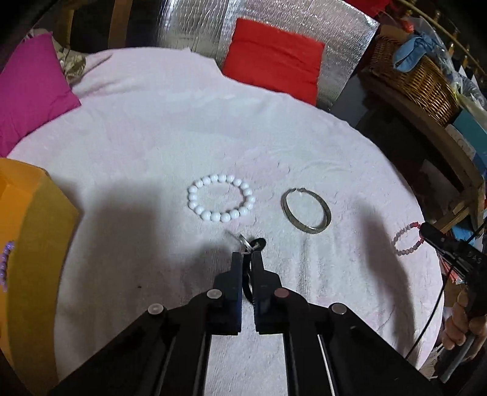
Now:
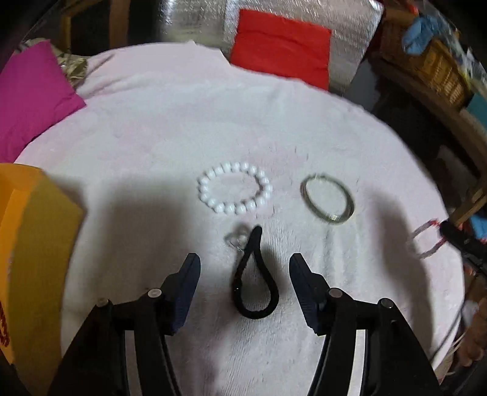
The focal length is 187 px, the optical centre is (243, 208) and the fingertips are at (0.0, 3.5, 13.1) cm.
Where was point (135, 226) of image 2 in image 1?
[128, 230]
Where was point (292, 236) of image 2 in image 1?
[271, 244]
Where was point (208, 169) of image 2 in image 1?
[197, 178]
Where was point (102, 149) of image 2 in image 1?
[96, 151]
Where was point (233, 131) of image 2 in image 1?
[222, 142]
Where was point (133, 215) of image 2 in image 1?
[125, 219]
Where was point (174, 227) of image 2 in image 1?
[164, 232]
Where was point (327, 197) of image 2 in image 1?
[305, 208]
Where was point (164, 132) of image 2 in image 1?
[156, 139]
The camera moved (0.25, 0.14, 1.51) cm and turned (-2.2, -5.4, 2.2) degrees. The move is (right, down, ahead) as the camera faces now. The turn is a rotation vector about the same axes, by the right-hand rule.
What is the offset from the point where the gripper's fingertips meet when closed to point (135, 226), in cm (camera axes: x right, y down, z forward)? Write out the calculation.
In image 1: (128, 230)
Lens distortion: too large to triangulate
Depth by eye ≈ 13.6 cm
Right of the camera ≈ -8.9 cm
Down from the camera ≈ 1.5 cm
From the fingertips = (right, down, depth) - fingertips = (-8.9, 1.5, 13.6) - (0.0, 3.5, 13.1) = (-8.9, -2.0, 0.5) cm
Between the fingers? no
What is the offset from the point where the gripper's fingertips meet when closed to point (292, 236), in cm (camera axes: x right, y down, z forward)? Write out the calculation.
In image 1: (271, 244)
Lens distortion: small
With the camera's turn undone = (271, 244) rotated by (2.2, 5.4, -2.2) degrees = (290, 236)
Parallax in x = 290 - 292 = -2 px, too small to triangulate
Depth by eye ≈ 15.3 cm
Right of the camera = (x - centre x) · depth / focal length = (292 - 243) · 15.3 / 187 = 4.0 cm
Down from the camera = (y - centre y) · depth / focal length = (236 - 208) · 15.3 / 187 = 2.3 cm
From the fingertips = (right, down, depth) - fingertips = (4.0, 2.3, 15.3) - (0.0, 3.5, 13.1) = (4.0, -1.2, 2.2) cm
Between the fingers? no
